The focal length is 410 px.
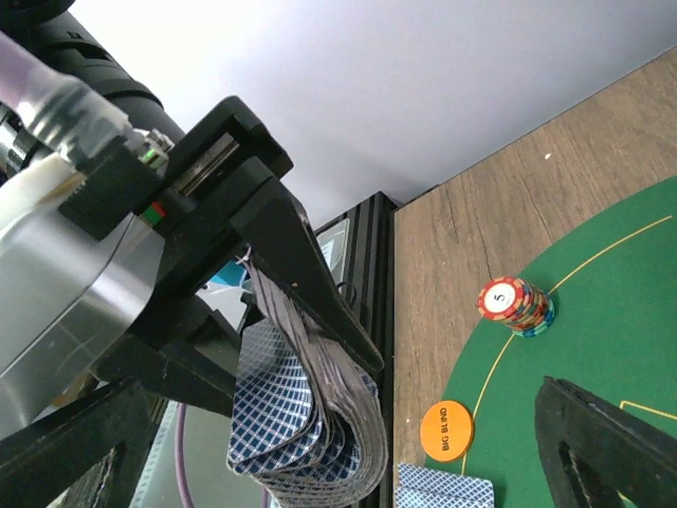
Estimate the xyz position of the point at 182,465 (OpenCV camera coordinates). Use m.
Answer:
(-0.132, 0.181, 0.351)

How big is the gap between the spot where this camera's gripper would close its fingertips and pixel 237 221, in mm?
61

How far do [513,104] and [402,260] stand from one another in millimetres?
245

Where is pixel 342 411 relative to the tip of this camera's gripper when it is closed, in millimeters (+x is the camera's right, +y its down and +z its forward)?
(0, 7, 14)

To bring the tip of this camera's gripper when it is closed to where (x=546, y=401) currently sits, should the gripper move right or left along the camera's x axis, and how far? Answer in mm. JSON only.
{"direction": "right", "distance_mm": 44}

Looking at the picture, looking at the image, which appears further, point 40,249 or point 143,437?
point 143,437

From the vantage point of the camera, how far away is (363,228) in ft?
2.022

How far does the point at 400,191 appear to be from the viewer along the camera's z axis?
64.8 cm

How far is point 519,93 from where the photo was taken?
1.676ft

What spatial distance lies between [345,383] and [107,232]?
73mm

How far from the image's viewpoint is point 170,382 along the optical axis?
0.133 m

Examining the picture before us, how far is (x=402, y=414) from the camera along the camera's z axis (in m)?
0.388

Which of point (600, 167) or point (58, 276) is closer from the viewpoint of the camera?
point (58, 276)

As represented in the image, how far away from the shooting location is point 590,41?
1.505ft

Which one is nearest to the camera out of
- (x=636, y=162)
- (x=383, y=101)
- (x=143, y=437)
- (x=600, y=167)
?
(x=143, y=437)

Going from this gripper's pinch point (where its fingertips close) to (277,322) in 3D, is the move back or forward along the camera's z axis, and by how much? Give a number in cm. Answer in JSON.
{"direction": "forward", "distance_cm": 2.5}

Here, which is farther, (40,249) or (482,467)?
(482,467)

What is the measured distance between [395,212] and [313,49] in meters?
0.237

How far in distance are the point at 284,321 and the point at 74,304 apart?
0.208 feet

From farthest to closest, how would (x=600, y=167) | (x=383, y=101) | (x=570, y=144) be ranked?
(x=383, y=101) → (x=570, y=144) → (x=600, y=167)

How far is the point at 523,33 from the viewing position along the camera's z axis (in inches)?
18.15

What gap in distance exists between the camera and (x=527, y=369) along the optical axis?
322 mm

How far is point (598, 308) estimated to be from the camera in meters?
0.308

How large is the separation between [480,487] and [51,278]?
31.6 cm

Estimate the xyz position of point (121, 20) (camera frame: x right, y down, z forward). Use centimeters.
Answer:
(-26.5, -28.7, 50.2)

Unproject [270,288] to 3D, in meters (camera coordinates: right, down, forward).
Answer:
(-0.021, 0.011, 0.129)

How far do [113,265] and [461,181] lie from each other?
49.3 cm
